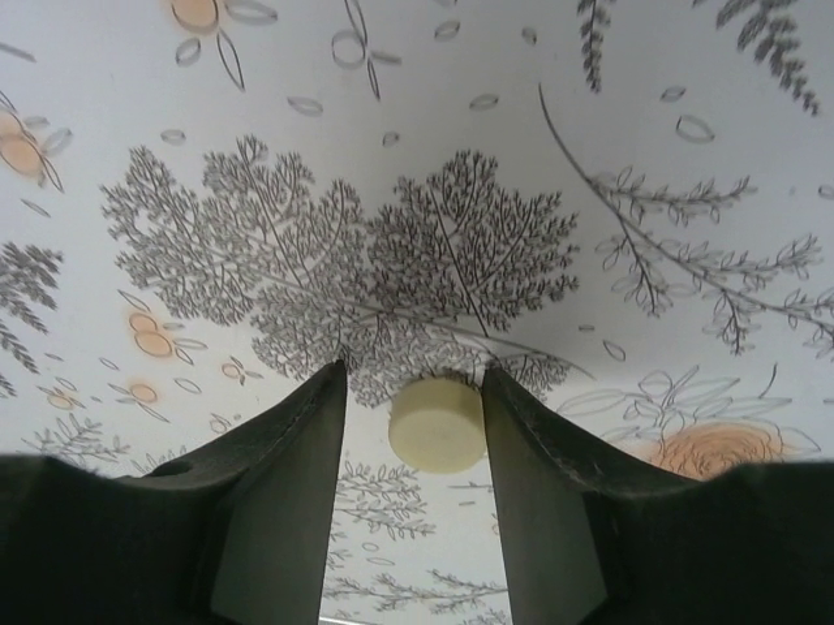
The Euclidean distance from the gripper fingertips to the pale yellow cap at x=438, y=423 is 1.5 centimeters.
